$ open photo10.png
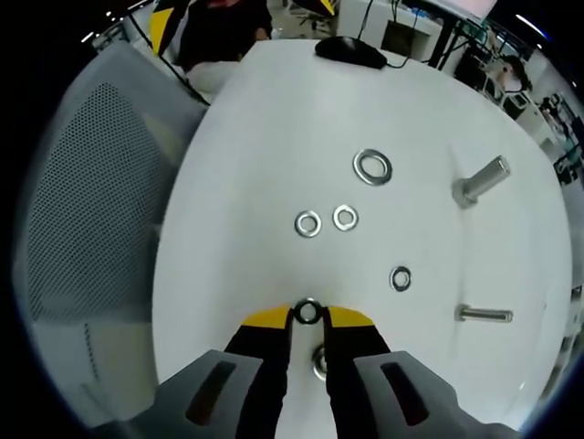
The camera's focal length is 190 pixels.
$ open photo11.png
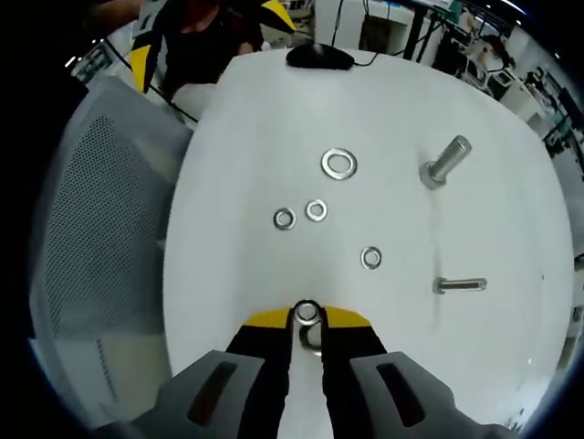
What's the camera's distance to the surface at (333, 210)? 165 mm
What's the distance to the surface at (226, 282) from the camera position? 152 mm
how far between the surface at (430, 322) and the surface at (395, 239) 89 mm
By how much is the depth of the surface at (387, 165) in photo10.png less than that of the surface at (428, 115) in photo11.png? 49 mm
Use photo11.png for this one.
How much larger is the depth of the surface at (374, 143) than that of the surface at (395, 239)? 30 mm
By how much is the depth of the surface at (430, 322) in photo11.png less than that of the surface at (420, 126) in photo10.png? 38 mm
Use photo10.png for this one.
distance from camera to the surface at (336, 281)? 125 mm
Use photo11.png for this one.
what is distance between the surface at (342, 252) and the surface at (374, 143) 121 mm
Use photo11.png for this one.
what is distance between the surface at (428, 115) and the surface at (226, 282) 326 mm
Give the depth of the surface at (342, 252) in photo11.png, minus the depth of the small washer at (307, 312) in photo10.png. 34 mm
